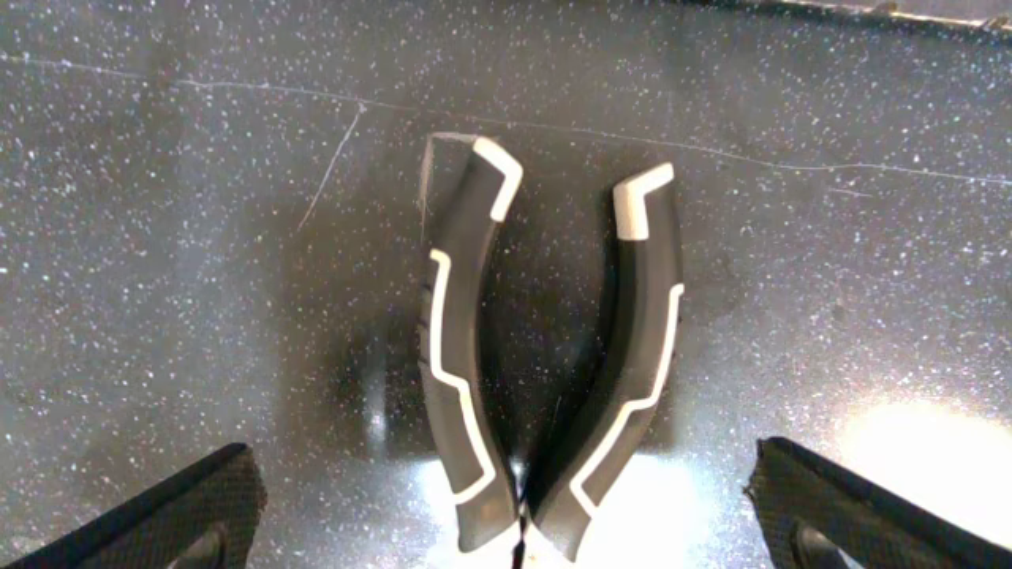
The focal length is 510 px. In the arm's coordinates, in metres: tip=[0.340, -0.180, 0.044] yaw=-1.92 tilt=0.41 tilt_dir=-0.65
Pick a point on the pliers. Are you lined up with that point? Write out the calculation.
Pliers: at (557, 508)
Where the gripper would land: (490, 445)
Gap right in the picture ≈ 0.015 m
Gap up in the picture ≈ -0.016 m
Picture right, in the arm's axes = (cos(yaw), sin(yaw)) = (cos(-1.92), sin(-1.92)) = (-0.342, -0.940)
Picture up, in the arm's axes = (-sin(yaw), cos(yaw)) = (0.940, -0.342)
Move = gap right · picture right + gap up · picture up = 0.015 · (-0.342, -0.940) + (-0.016) · (0.940, -0.342) = (-0.020, -0.009) m
Target = tip + move = (0.340, -0.180) + (-0.020, -0.009) = (0.320, -0.189) m
Length of the move = √((-0.020)² + (-0.009)²) = 0.022 m
Lined up (within 0.02 m)? 0.022 ≥ 0.02, so no
